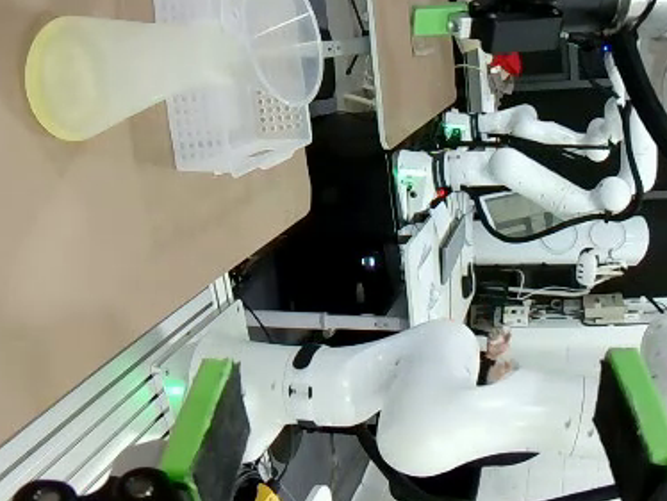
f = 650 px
Input: Along the viewing direction, how far away is the spot at x=541, y=307 in inches?
Output: Around 190.5 inches
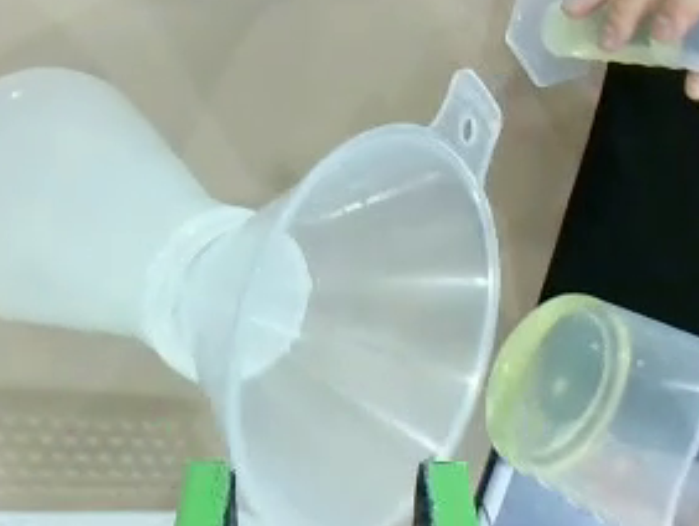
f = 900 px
Input: Along the viewing direction, how far away is the solution located at x=581, y=388 in inches?
Output: Around 15.2 inches
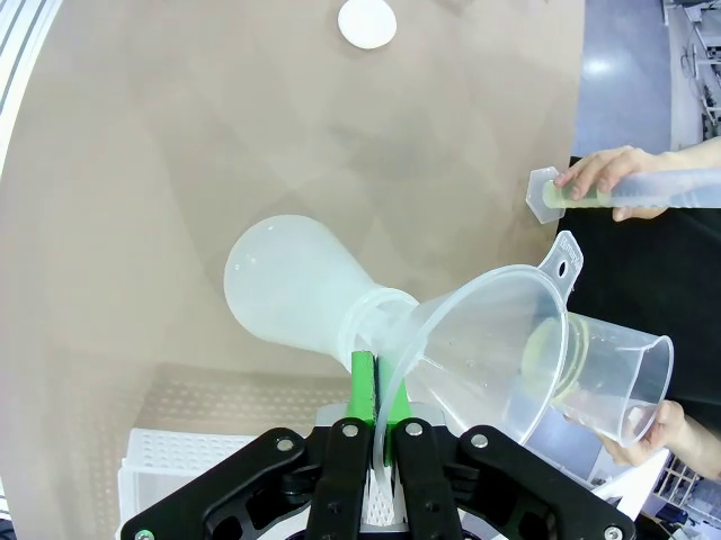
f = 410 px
Input: Along the viewing direction, how far away is the frosted conical flask located at x=287, y=287 in inches?
Output: Around 9.9 inches
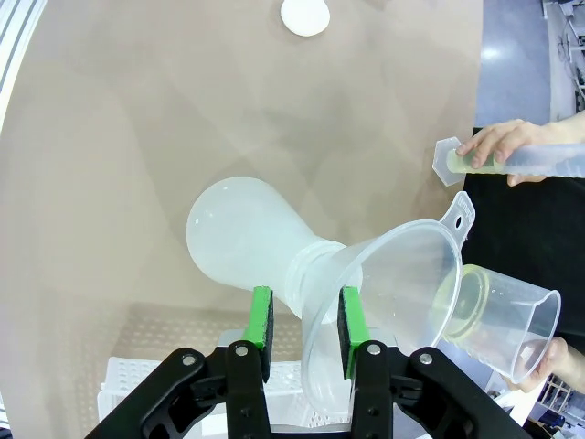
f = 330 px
Input: Along the viewing direction, how far away is the spot at x=263, y=414 in inches?
Output: Around 3.0 inches
